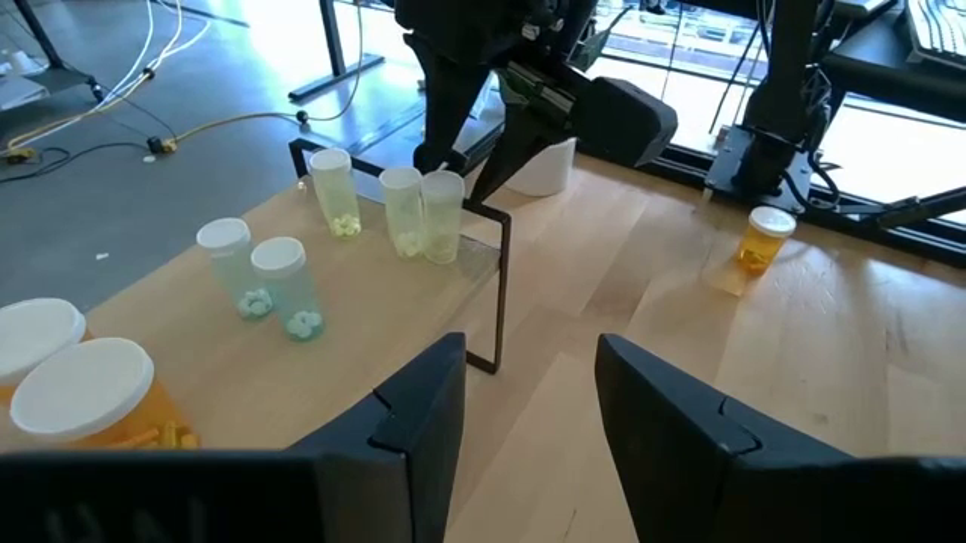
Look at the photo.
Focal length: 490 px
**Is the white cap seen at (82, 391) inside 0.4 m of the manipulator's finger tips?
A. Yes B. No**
A

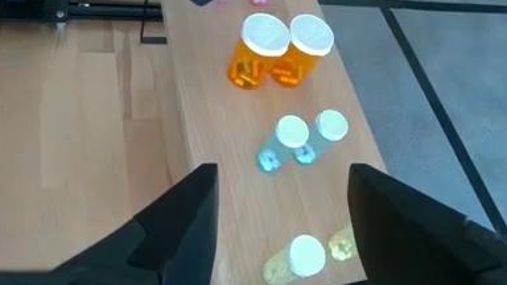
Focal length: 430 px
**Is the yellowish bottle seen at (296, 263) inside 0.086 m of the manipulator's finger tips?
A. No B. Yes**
A

